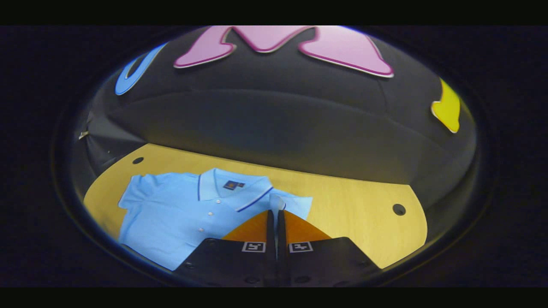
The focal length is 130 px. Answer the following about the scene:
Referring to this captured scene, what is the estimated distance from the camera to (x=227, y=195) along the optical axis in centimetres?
25.6

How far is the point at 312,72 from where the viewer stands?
13.2cm

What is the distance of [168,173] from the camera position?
27.9 cm

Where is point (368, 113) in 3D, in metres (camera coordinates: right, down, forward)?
(0.168, -0.102, 0.161)

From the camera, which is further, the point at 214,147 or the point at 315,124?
the point at 214,147

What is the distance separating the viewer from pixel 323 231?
0.665ft

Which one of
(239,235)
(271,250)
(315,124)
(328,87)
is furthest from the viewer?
(315,124)

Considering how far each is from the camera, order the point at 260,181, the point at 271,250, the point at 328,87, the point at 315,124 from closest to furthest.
the point at 271,250 < the point at 328,87 < the point at 315,124 < the point at 260,181

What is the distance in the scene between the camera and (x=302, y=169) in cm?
33.5

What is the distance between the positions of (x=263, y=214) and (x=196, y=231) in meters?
0.152

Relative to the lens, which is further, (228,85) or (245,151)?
(245,151)

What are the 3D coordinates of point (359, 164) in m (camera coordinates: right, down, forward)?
(0.214, 0.002, 0.272)

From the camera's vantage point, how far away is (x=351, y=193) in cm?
29.4

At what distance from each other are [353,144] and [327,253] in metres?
0.247

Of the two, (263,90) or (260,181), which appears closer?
(263,90)

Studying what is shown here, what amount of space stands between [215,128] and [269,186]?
19.7 centimetres

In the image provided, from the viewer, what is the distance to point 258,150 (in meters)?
0.308

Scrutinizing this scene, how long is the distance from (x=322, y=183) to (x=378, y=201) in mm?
200

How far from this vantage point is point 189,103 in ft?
0.680

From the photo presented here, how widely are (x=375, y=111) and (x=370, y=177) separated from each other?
23.9 cm

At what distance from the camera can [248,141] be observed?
0.287m

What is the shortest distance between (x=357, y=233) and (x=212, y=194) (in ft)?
1.092

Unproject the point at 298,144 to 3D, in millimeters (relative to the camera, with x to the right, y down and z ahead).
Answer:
(51, -46, 268)
